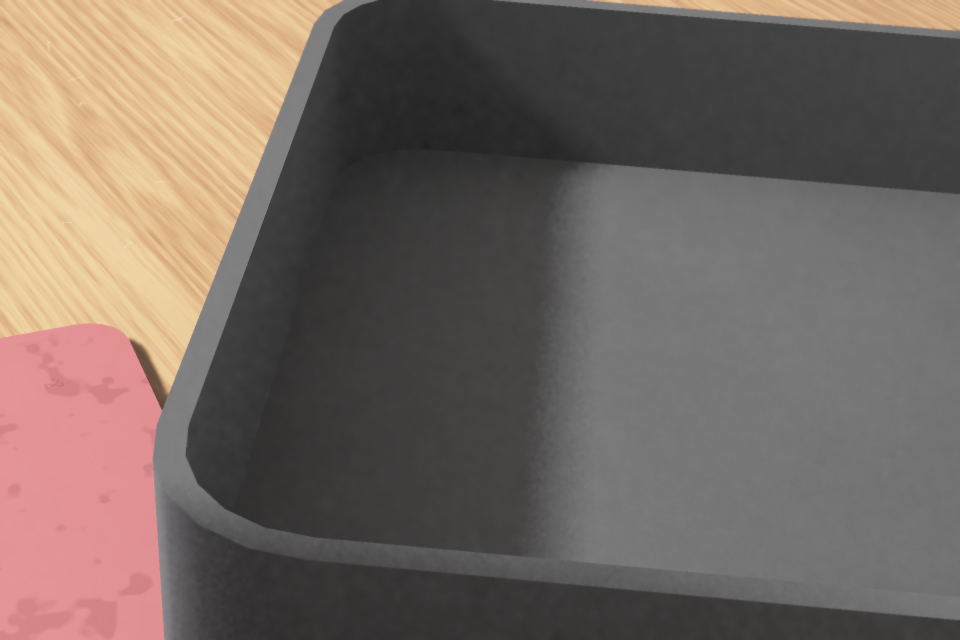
<question>Estimate how far from the lens the surface at x=791, y=576 is. Measure in metres.</question>
<answer>0.274 meters</answer>
<question>Please tell me the depth of the surface at x=903, y=580 as seen from the camera. Measure in metres.</question>
<answer>0.275 meters</answer>
<question>0.12 meters: is the surface at x=93, y=622 farther than that from the camera?</question>
<answer>yep</answer>
<question>Is the surface at x=580, y=23 nearer to the camera than the surface at x=555, y=398, or the other way round?</question>
<answer>the surface at x=555, y=398</answer>
<question>What's the 3D distance the surface at x=93, y=622 to the surface at x=903, y=580? Measure in metres.</question>
<answer>0.131 meters</answer>
